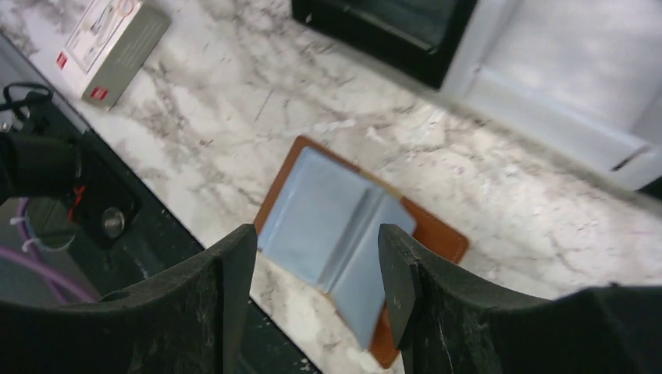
Compute the depth of point (592,72) in camera coordinates.
Answer:
21.0 centimetres.
Could you estimate how far point (300,174) is from the camera?
Answer:
27.4 centimetres.
Estimate the distance that separates point (319,224) and point (300,174).
Answer:
4.3 centimetres.
Give the depth of point (446,79) relative to the camera.
Answer:
20.3 centimetres.
Would you say point (319,224) is behind point (185,55), depth-wise, from the camera's view? Reply YES or NO.
Answer:
NO.
Point (185,55) is how far from point (299,288)?
Answer:
23.8 centimetres.
